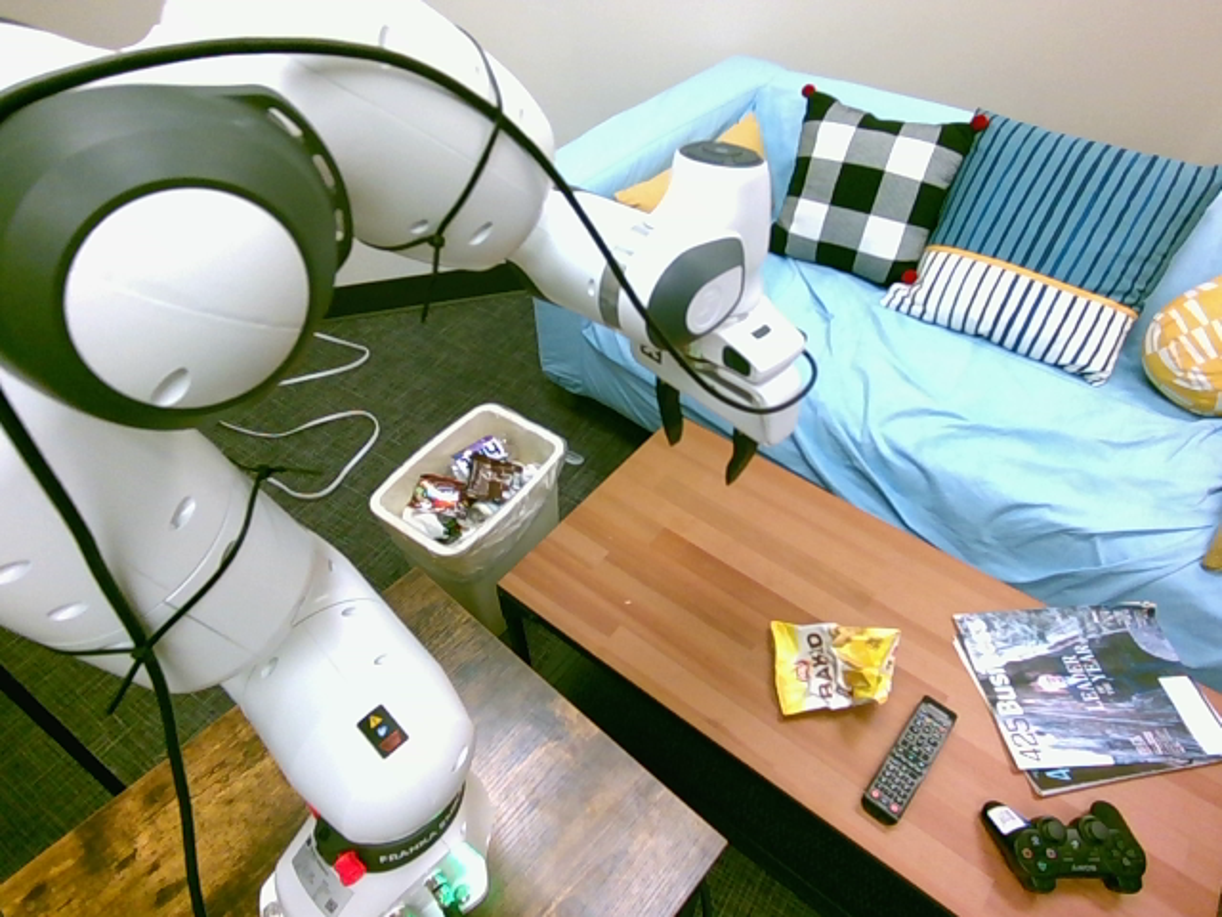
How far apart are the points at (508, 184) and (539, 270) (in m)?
0.25
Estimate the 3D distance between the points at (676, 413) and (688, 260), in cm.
29.0
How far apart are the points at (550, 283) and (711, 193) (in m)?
0.15
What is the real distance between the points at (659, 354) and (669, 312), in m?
0.22
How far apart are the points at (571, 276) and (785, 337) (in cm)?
20.4
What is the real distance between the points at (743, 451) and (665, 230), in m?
0.28
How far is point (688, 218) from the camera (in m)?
0.57
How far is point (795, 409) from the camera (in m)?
0.70
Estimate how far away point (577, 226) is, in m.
0.59
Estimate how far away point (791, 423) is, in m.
0.70
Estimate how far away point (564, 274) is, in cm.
60.3
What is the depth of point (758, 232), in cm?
61.3
